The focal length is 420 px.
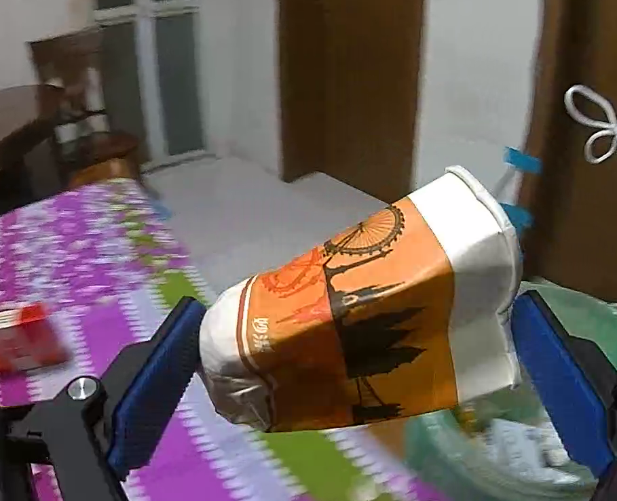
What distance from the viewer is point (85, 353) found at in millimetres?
326

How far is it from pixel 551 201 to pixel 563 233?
0.466ft

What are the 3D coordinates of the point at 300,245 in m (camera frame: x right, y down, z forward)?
(-0.035, -0.020, 1.801)

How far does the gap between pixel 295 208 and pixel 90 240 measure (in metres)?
1.616

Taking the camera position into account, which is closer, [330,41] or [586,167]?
[586,167]

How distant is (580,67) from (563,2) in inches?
12.13

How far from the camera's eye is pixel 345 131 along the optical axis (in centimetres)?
208.8

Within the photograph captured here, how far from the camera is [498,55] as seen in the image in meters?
1.088

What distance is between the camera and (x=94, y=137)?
1927 mm

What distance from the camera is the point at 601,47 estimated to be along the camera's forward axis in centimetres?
99.2

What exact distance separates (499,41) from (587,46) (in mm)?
343

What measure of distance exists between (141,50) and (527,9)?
6.572 ft

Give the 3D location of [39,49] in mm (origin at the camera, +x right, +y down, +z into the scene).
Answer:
(-1376, -918, 1572)

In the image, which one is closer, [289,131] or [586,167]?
[586,167]

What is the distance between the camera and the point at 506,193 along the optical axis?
125.8 centimetres

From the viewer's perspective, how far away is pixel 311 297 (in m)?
0.105

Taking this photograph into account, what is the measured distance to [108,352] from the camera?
330mm

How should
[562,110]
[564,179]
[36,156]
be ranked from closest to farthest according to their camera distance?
[562,110] → [564,179] → [36,156]

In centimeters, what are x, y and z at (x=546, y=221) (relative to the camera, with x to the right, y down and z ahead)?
(87.7, -8.9, 136.4)

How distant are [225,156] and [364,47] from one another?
1.263 meters

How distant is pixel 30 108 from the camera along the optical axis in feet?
3.700

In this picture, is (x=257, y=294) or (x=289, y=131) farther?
(x=289, y=131)

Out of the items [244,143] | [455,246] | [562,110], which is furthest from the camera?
[244,143]
